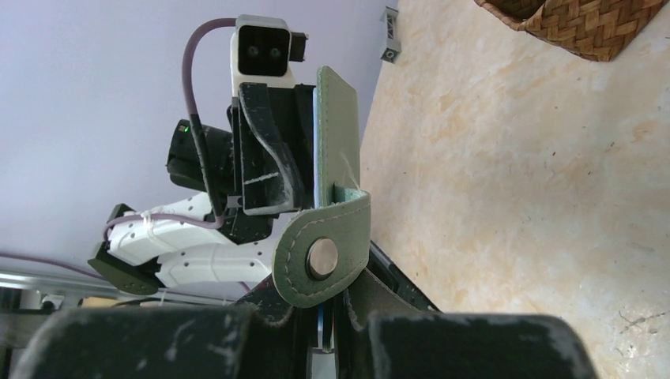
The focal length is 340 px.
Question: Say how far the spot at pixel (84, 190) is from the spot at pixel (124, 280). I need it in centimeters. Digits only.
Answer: 35.9

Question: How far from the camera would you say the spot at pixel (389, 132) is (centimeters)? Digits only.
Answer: 63.8

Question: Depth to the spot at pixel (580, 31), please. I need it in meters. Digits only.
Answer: 0.232

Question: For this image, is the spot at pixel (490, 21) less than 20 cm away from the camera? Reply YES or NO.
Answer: NO

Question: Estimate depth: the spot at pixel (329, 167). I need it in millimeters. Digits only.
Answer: 104

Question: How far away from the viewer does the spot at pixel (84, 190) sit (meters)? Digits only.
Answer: 0.727

